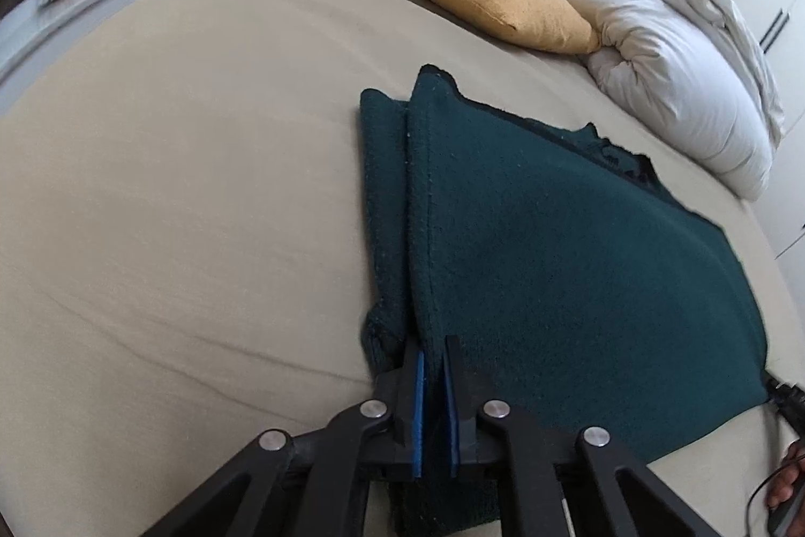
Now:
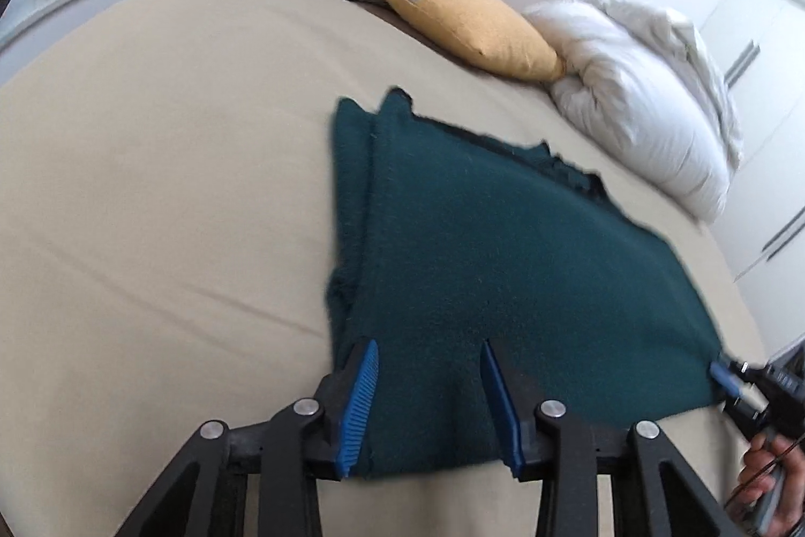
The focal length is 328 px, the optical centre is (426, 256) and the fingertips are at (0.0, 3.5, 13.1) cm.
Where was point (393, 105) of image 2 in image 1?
[431, 90]
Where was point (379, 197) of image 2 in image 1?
[420, 208]
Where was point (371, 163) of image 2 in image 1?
[407, 168]
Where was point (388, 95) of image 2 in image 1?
[422, 79]
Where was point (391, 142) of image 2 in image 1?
[431, 135]
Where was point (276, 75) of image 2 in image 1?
[290, 70]
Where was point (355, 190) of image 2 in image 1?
[391, 206]
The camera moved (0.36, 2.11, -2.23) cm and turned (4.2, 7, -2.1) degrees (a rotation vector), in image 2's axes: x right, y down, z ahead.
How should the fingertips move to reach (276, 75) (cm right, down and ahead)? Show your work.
Same point in image 1: (290, 70)
Lens distortion: too large to triangulate
Estimated depth ≈ 20.7 cm
Right of the camera ≈ -11.7 cm
Down from the camera ≈ -14.1 cm
Offset = (right, down, depth) - fingertips = (-11.7, -14.1, 20.7) - (0.0, 3.5, 13.1) = (-11.7, -17.6, 7.6) cm
Would the fingertips close on that exact spot? no
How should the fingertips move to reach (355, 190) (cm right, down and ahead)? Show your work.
Same point in image 1: (391, 206)
Lens distortion: small
With the camera's turn undone = (391, 206) rotated by (-4.2, -7, 2.1) degrees = (352, 228)
Parallax in y = 228 - 190 = 38 px
Pixels from centre = 228 - 256 = -28 px
Depth = (focal length · move down - pixels from centre · move ahead) / parallax = (328 · 2.11 - (-28) · (-2.23)) / 38 = (692.08 - 62.44) / 38 = 629.64 / 38 = 16.6 cm
Right of the camera = (x - centre x) · depth / focal length = (355 - 426) · 16.6 / 328 = -3.6 cm
Down from the camera = (y - centre y) · depth / focal length = (190 - 256) · 16.6 / 328 = -3.3 cm
Offset = (right, down, depth) - fingertips = (-3.6, -3.3, 16.6) - (0.0, 3.5, 13.1) = (-3.6, -6.8, 3.5) cm
Would the fingertips close on that exact spot? no
